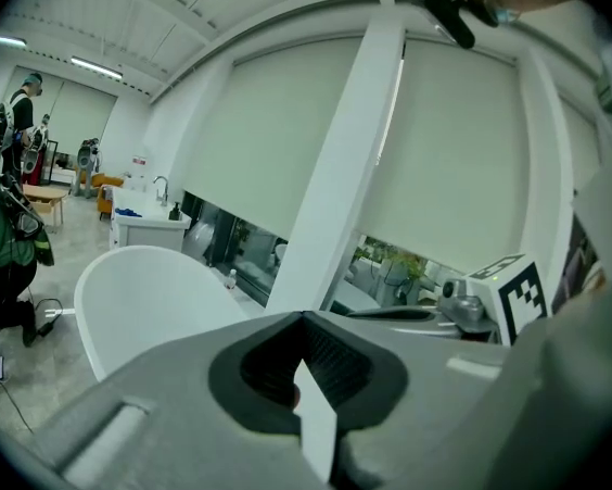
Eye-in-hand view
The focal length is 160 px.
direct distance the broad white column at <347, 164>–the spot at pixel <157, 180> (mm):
1743
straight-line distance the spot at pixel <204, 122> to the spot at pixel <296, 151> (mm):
1403
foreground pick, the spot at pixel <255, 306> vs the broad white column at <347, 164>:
broad white column at <347, 164>
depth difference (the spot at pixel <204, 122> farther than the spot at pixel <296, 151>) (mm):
480
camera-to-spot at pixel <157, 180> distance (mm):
1197
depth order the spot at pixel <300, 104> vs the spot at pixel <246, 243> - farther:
spot at pixel <246, 243>
